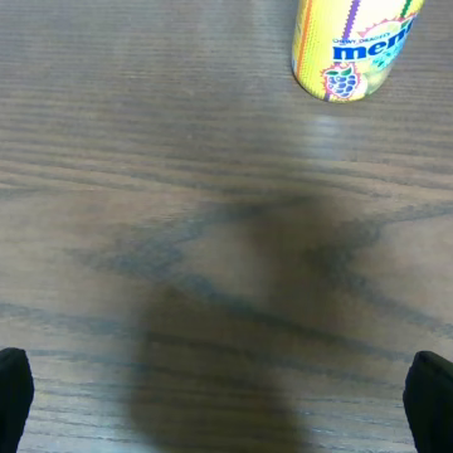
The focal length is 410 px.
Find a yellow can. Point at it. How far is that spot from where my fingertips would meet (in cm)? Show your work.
Where the fingertips would meet: at (210, 371), depth ≈ 9.5 cm
Yellow can: at (352, 32), depth ≈ 18.6 cm
Forward = object depth − fingertip depth = 18.6 − 9.5 = 9.1 cm
Right of the fingertips ≈ 6.4 cm
Down from the fingertips ≈ -12.3 cm
Straight-line distance = √(forward² + right² + down²) = √(9.1² + 6.4² + (-12.3)²) = 16.6 cm
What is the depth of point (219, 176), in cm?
22.2
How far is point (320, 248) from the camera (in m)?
0.20
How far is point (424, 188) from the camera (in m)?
0.21
